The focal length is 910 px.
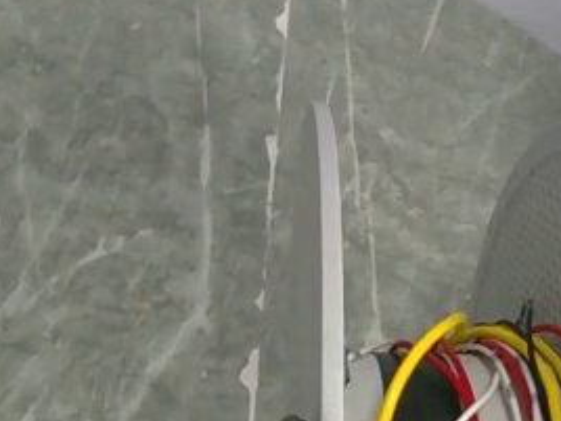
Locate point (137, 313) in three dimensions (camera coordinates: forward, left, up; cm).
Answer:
(41.4, 6.4, -4.7)

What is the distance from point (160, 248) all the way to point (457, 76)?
0.259 metres

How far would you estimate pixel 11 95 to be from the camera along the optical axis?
16.03 inches

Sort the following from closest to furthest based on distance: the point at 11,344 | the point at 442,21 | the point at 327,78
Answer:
1. the point at 11,344
2. the point at 327,78
3. the point at 442,21

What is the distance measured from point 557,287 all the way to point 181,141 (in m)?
0.279

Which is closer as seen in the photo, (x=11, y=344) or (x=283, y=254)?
(x=11, y=344)

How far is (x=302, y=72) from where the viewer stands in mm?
513

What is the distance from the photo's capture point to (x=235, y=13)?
49.4 centimetres

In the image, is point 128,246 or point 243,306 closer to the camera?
point 128,246

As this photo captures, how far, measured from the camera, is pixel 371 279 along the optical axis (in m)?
0.505

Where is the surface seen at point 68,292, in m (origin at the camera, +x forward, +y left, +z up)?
(0.397, 0.090, -0.036)

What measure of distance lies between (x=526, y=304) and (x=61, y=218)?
0.247 metres

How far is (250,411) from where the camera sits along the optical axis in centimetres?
43.5

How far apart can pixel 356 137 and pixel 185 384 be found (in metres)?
0.184

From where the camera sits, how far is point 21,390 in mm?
374

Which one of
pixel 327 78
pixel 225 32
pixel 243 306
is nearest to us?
pixel 243 306

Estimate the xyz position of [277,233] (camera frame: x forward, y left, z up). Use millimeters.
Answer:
(473, 1, -13)

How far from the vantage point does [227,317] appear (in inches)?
17.41

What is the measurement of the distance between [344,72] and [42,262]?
0.719 feet

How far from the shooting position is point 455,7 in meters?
0.611

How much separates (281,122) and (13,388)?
202mm

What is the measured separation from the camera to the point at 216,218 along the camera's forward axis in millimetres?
453
